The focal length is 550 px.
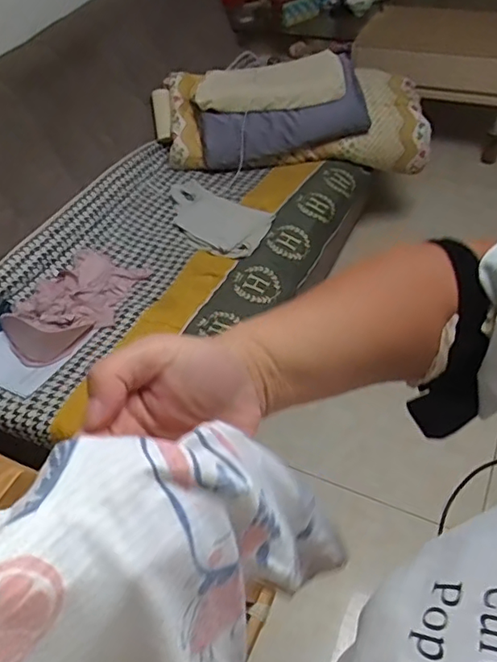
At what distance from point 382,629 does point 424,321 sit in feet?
0.568

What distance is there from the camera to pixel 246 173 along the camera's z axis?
218.7 centimetres

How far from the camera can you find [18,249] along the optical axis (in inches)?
65.09

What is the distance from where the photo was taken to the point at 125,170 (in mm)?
1962

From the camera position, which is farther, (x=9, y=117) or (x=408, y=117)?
(x=408, y=117)

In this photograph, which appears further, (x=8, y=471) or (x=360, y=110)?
(x=360, y=110)

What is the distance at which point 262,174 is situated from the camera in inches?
86.42

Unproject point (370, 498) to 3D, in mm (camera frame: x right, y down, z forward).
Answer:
(352, 484, 1596)

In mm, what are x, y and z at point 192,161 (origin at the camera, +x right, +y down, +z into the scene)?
(-217, -650, 2118)

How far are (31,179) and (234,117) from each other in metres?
0.768

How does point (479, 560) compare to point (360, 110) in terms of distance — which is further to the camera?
point (360, 110)

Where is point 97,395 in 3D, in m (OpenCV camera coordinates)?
(-0.069, 0.029, 0.251)

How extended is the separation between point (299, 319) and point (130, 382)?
0.112 metres

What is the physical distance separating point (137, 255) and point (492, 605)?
1.673 m

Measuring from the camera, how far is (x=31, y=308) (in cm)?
156.3

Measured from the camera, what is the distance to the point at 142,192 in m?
2.006

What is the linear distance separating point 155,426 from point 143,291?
4.745 ft

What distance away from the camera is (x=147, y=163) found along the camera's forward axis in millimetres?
2044

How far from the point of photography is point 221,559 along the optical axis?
24.5 centimetres

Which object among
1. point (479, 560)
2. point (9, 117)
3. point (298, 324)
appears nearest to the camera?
point (479, 560)

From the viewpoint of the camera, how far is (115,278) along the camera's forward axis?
1702 millimetres

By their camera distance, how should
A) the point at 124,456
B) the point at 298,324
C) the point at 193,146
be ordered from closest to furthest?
1. the point at 124,456
2. the point at 298,324
3. the point at 193,146

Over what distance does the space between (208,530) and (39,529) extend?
0.235ft
